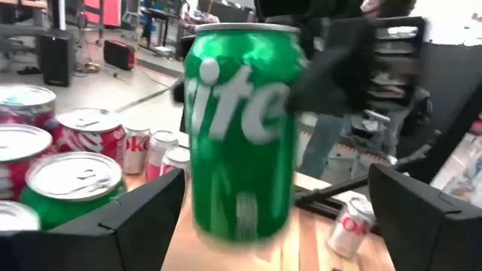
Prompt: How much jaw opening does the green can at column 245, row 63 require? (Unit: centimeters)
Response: 5.7 centimeters

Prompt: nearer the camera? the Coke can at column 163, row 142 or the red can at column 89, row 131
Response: The red can

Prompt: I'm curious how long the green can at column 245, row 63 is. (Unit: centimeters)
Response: 11.6 centimeters

